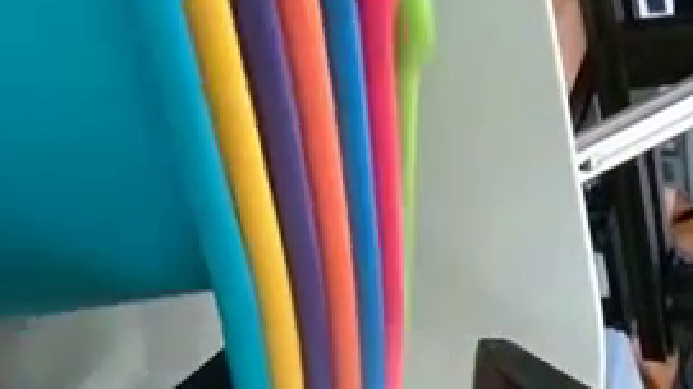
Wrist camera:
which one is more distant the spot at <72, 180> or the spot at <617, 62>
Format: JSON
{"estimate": "spot at <617, 62>"}
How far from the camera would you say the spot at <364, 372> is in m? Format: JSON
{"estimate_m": 0.085}
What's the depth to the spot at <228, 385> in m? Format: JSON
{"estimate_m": 0.087}
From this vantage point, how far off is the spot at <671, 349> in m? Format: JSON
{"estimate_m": 0.695}
